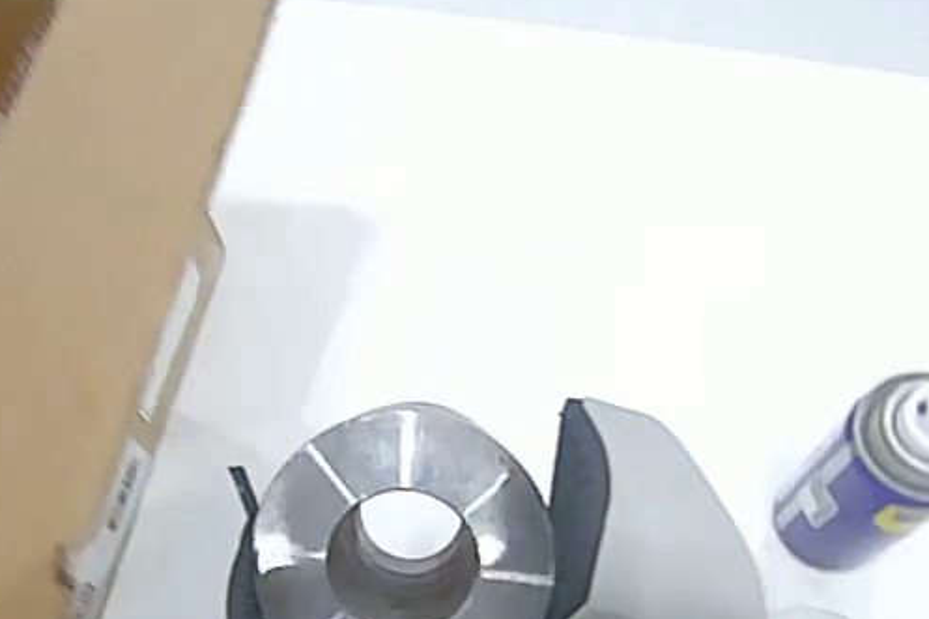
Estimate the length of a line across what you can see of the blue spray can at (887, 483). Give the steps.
Real size ≈ 3.9 cm
Opposite edges: (832, 437), (928, 518)
Apparent size = √((928 − 832)² + (518 − 437)²) = 126 px
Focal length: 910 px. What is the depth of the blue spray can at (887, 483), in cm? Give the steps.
Distance from the camera = focal length × real size / apparent size = 910 × 3.9 / 126 = 28.2 cm
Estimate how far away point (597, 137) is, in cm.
43.6
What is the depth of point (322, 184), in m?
0.45
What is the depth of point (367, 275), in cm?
42.5
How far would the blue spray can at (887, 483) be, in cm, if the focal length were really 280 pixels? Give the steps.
Distance from the camera = focal length × real size / apparent size = 280 × 3.9 / 126 = 8.7 cm
